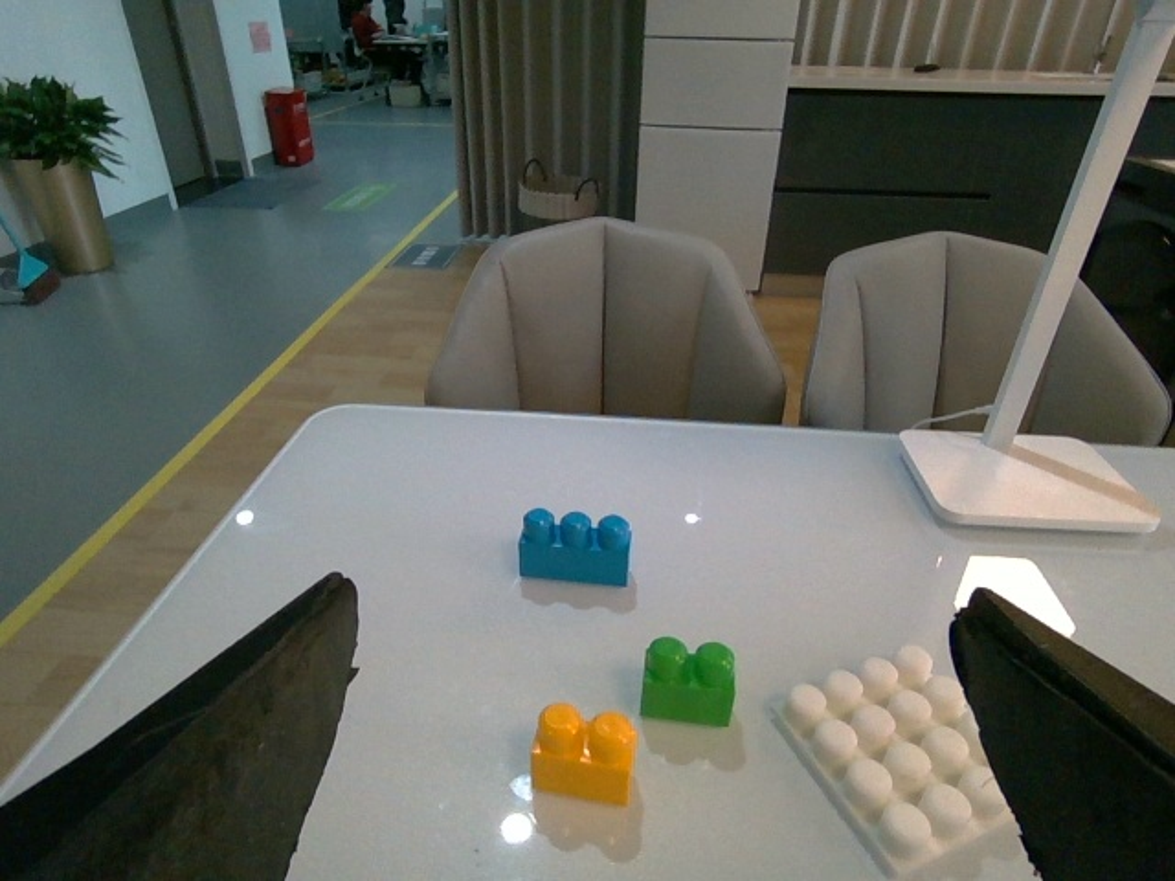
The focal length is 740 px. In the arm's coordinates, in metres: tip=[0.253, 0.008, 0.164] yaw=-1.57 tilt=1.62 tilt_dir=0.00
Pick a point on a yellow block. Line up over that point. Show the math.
Yellow block: at (586, 753)
Going straight down, the gripper lands: below the image
Offset right in the image ≈ 0.000 m
Offset up in the image ≈ 0.235 m
Image right, in the arm's axes = (cos(yaw), sin(yaw)) = (cos(-1.57), sin(-1.57)) = (0.001, -1.000)
Image up, in the arm's axes = (-sin(yaw), cos(yaw)) = (1.000, 0.001)
Move = offset right * image right + offset up * image up = 0.000 * (0.001, -1.000) + 0.235 * (1.000, 0.001) = (0.235, 0.000) m
Goal = tip + move = (0.253, 0.008) + (0.235, 0.000) = (0.488, 0.008) m
Distance to move = sqrt(0.235^2 + 0.000^2) = 0.235 m
Lined up before moving (within 0.02 m)? 0.235 >= 0.02, so no
